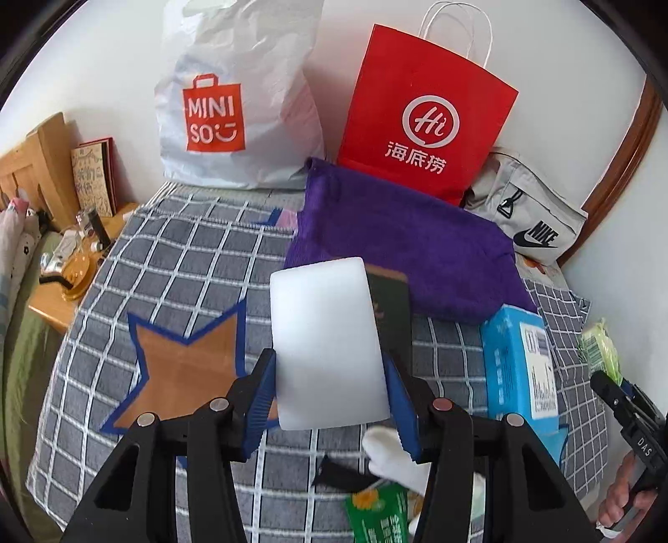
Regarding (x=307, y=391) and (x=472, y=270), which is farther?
(x=472, y=270)

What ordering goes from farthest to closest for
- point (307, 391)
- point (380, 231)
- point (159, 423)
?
point (380, 231) > point (307, 391) > point (159, 423)

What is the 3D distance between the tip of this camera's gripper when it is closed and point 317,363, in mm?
22

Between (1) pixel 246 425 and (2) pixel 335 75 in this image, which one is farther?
(2) pixel 335 75

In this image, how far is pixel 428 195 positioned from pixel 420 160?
0.206ft

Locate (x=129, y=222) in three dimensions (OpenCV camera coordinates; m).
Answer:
(-0.271, -0.092, 0.259)

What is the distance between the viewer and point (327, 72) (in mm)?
315

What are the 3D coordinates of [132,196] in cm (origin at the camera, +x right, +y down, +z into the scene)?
(-54.1, -25.8, 51.2)

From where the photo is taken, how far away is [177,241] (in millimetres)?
265

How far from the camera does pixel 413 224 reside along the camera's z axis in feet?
1.225

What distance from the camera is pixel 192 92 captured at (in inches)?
7.60

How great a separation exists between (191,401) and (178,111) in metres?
0.326

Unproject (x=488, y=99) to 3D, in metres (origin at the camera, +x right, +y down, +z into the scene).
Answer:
(0.222, -0.267, 0.232)

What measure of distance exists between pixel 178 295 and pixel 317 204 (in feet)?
0.631

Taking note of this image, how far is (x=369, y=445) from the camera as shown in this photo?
0.175m

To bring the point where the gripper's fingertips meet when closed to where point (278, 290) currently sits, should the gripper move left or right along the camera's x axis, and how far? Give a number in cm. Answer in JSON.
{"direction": "left", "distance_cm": 2.5}

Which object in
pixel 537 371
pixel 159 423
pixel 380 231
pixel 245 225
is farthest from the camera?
pixel 380 231

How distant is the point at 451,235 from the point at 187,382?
41.2 centimetres

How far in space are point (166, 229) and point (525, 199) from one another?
576 mm

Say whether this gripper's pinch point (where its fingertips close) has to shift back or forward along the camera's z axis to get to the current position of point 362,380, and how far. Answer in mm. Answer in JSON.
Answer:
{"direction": "back", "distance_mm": 23}

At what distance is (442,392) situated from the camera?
0.766 ft

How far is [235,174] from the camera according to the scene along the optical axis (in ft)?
0.994

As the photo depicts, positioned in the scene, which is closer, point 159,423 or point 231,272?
point 159,423

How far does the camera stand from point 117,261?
0.226 meters

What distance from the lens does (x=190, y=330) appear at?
0.215 meters

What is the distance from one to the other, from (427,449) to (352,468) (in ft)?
0.516

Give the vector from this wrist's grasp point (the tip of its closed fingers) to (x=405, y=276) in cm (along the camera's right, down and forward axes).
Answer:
(7.0, -4.7, 10.0)
